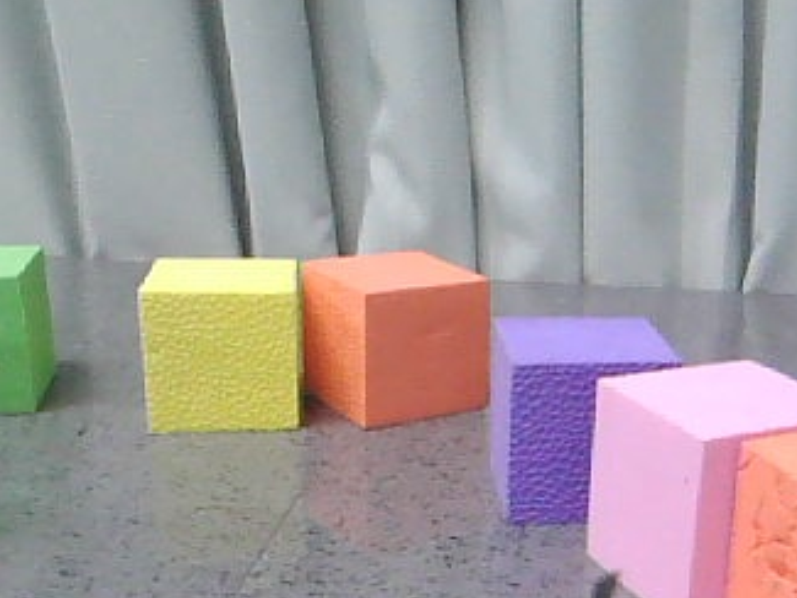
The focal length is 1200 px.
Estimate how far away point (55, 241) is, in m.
0.797
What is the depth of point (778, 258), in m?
0.771
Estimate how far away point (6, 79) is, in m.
0.762
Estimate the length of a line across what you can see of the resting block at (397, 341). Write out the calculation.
Actual size ≈ 7.9 cm
Edges: (395, 253), (399, 422)
Size in pixels = √((399 − 395)² + (422 − 253)²) = 169 px
